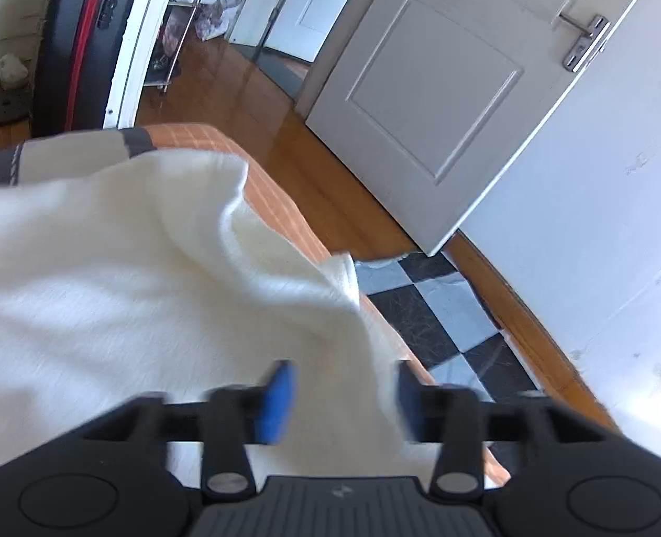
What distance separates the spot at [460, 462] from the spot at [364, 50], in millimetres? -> about 1531 mm
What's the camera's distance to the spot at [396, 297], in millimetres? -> about 1125 mm
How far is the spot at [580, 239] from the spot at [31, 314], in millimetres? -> about 1307 mm
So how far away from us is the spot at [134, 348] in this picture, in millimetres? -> about 174 mm
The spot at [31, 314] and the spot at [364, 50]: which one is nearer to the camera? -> the spot at [31, 314]
